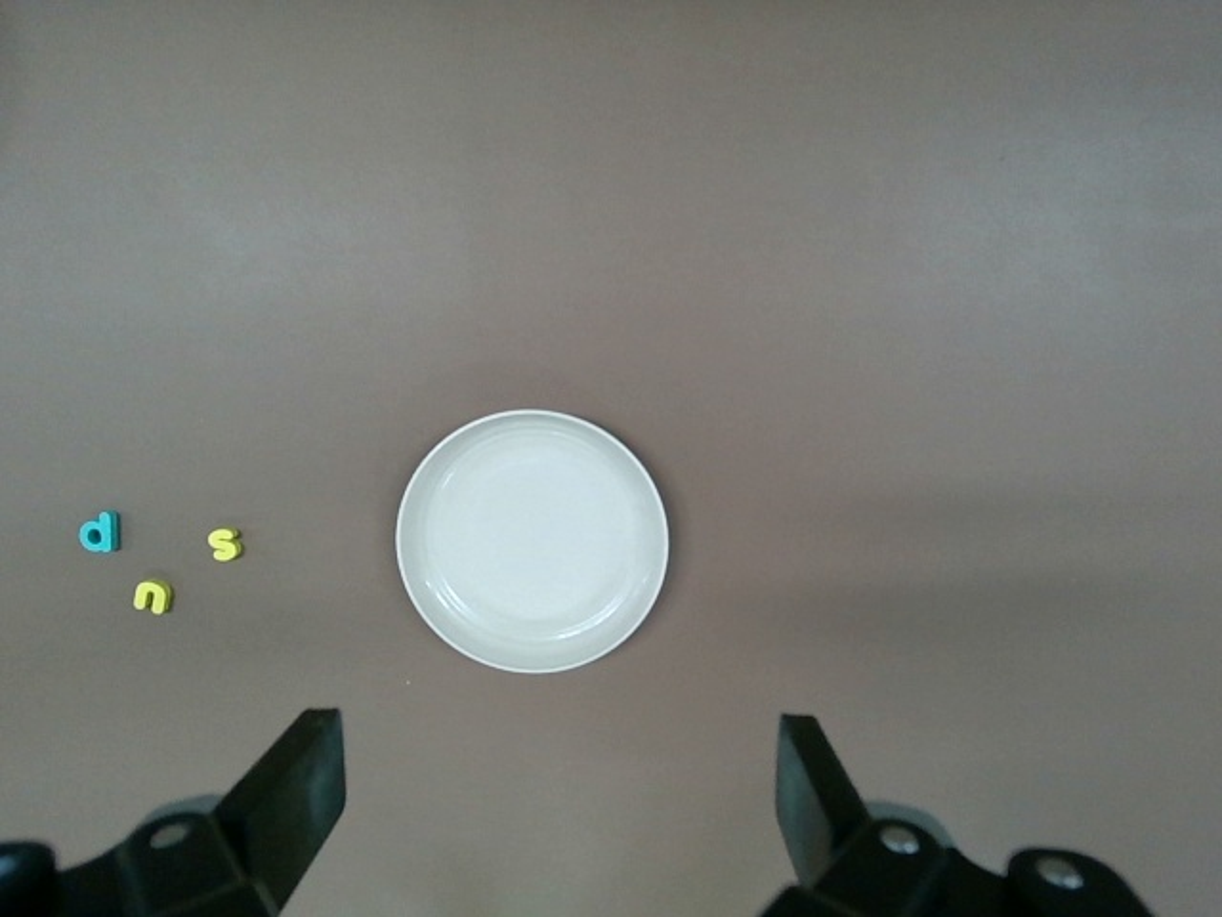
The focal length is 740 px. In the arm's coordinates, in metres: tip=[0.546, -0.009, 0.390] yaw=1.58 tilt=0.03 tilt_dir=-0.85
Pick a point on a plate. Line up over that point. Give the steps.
Plate: at (531, 543)
Where the gripper would land: (609, 470)
Gap right in the picture ≈ -0.060 m
Gap up in the picture ≈ -0.055 m
Picture right, in the arm's axes = (cos(yaw), sin(yaw)) = (cos(1.58), sin(1.58)) = (-0.009, 1.000)
Picture up, in the arm's axes = (-sin(yaw), cos(yaw)) = (-1.000, -0.009)
Move = gap right · picture right + gap up · picture up = -0.060 · (-0.009, 1.000) + (-0.055) · (-1.000, -0.009) = (0.056, -0.060) m
Target = tip + move = (0.546, -0.009) + (0.056, -0.060) = (0.602, -0.069) m
Length of the move = √(0.056² + (-0.060)²) = 0.082 m
Lined up before the move (within 0.02 m)? 0.082 ≥ 0.02, so no
